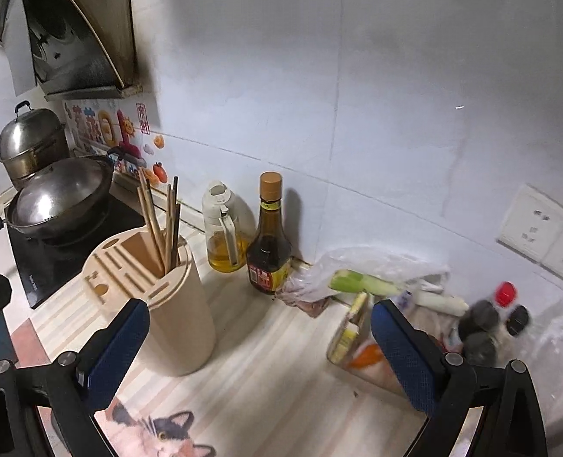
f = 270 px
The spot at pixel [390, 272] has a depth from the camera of 35.8 cm.
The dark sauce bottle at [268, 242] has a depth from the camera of 44.3 cm.
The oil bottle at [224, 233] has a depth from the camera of 48.0 cm.
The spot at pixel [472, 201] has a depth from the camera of 27.8 cm.
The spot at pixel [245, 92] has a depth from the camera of 37.3 cm.
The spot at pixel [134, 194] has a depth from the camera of 75.0 cm.
